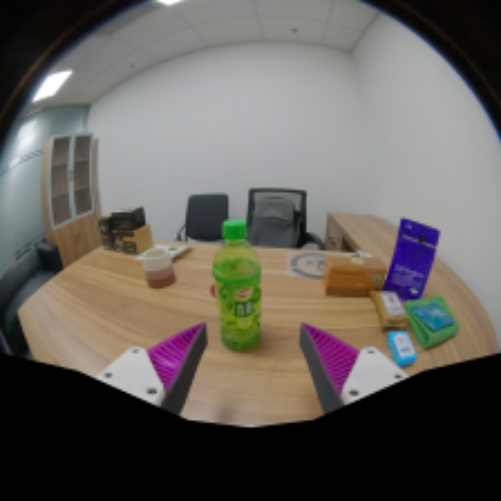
### Before the grasp: does the green bottle fit within a 10 centimetres grip aperture?
Yes.

### Quick one: depth of the green bottle in centimeters? Answer in a sentence.
The green bottle is at a depth of 23.2 centimetres.

### Camera-to-orange box located at [345, 276] range in centimeters? Answer in a sentence.
Seen from the camera, the orange box located at [345, 276] lies at a depth of 39.6 centimetres.

